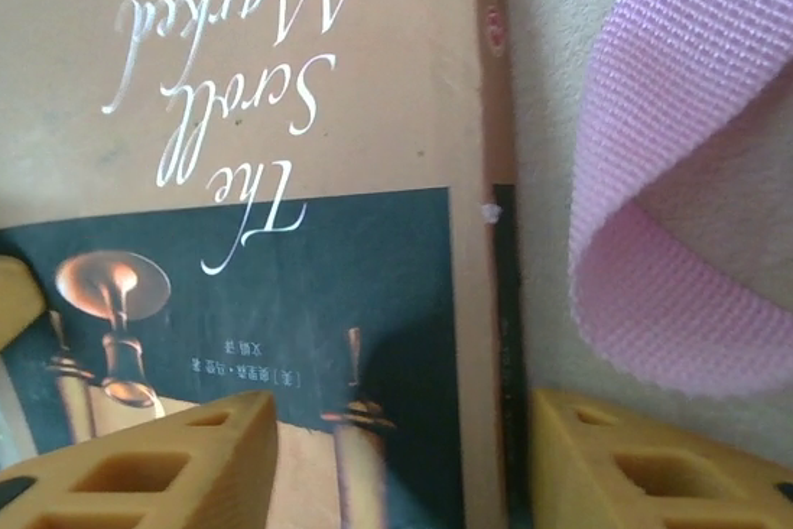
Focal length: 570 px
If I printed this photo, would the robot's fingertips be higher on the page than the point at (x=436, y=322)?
No.
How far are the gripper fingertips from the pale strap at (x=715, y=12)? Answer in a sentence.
Measured at the fingertips, my distance to the pale strap at (x=715, y=12) is 7.3 cm.
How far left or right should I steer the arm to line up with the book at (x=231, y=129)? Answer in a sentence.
Centering the tool tip on the book at (x=231, y=129) calls for a sideways translation of 3.4 cm to the left.
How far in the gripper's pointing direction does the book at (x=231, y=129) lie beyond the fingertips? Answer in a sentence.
For the fingertips to be even with the book at (x=231, y=129), the arm must advance 3.9 cm.
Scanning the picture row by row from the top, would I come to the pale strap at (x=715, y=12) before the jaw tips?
Yes.
